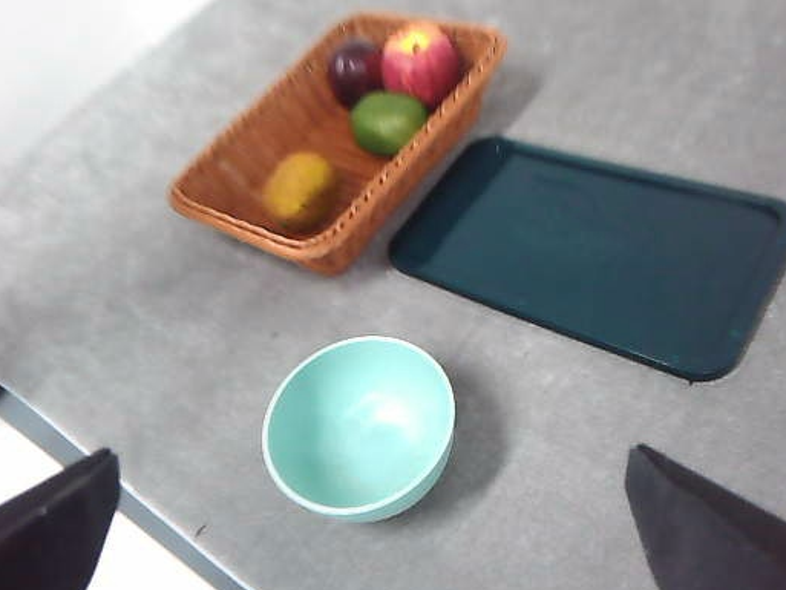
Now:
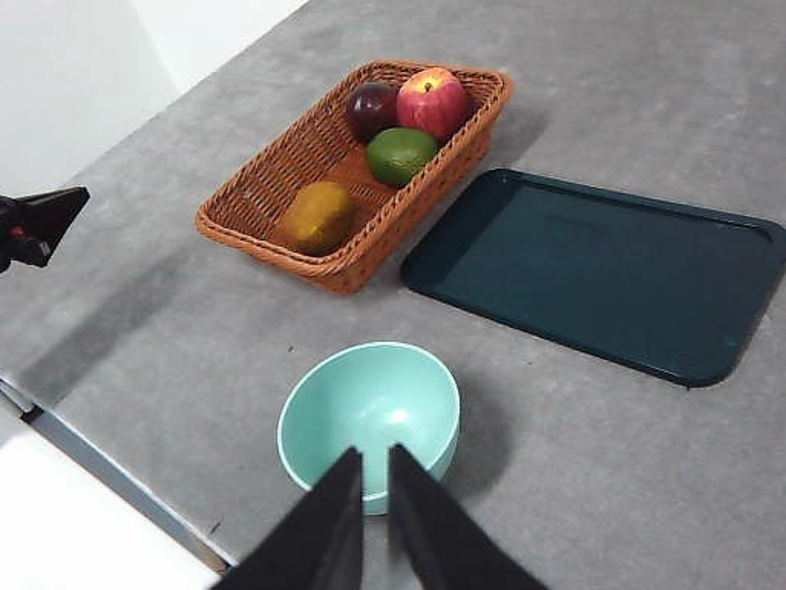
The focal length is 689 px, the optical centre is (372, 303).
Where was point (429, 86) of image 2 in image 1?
[417, 47]
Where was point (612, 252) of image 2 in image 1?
[611, 231]
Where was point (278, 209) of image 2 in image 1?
[256, 180]
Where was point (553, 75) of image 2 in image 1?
[548, 30]
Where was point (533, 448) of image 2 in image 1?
[530, 446]
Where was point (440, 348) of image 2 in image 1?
[432, 336]
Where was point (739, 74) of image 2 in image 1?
[745, 31]
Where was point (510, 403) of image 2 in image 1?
[506, 397]
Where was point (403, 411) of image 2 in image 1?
[395, 408]
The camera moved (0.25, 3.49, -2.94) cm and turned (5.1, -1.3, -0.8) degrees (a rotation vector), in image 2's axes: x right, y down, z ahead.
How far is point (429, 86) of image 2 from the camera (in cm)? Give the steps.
In image 1: (417, 47)
Lens distortion: small
With the camera's turn undone = (417, 47) rotated by (-5.1, 1.3, 0.8) degrees = (434, 115)
Shift in y = 115 - 86 = 29 px
Pixels from centre = 115 - 303 = -188 px
Depth = (focal length * move down - pixels from centre * move ahead) / shift = (689 * 3.49 - (-188) * (-2.94)) / 29 = (2404.61 - 552.72) / 29 = 1851.89 / 29 = 63.9 cm
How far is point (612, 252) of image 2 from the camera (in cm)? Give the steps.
In image 1: (611, 231)
Lens distortion: small
With the camera's turn undone = (611, 231) rotated by (-5.1, 1.3, 0.8) degrees = (628, 296)
Shift in y = 296 - 252 = 44 px
Pixels from centre = 296 - 303 = -7 px
Depth = (focal length * move down - pixels from centre * move ahead) / shift = (689 * 3.49 - (-7) * (-2.94)) / 44 = (2404.61 - 20.58) / 44 = 2384.03 / 44 = 54.2 cm
